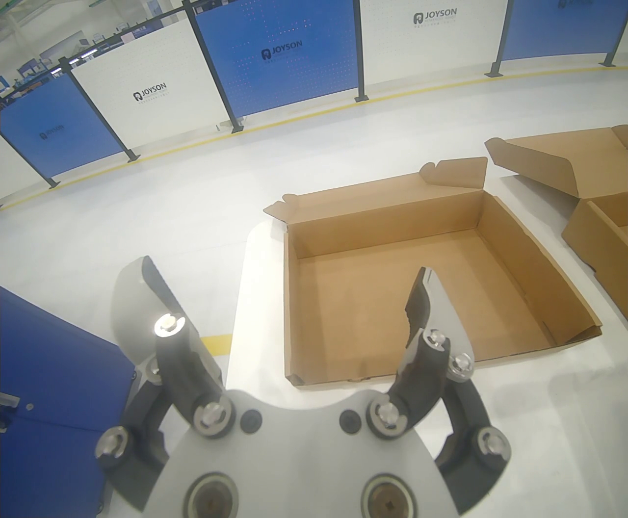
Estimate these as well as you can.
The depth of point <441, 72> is 2.52 m.
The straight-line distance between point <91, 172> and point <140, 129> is 1.09 m.
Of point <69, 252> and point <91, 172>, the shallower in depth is point <69, 252>.
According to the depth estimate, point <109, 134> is 2.80 m from the camera.
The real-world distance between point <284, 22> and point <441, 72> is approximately 1.81 m.
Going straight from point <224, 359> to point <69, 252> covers 2.00 m.
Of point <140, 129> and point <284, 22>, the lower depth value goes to point <284, 22>.
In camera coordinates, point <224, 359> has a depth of 1.14 m.
